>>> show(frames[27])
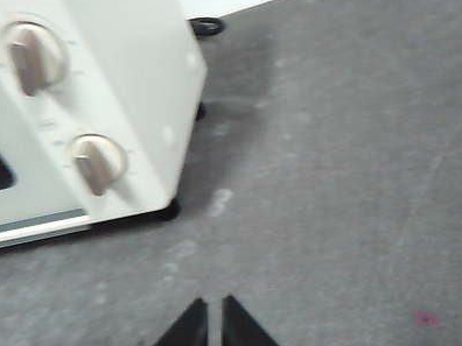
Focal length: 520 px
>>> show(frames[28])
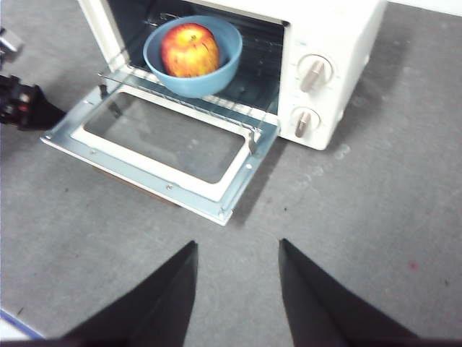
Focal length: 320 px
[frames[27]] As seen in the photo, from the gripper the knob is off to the left.
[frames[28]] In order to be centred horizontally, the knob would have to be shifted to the left.
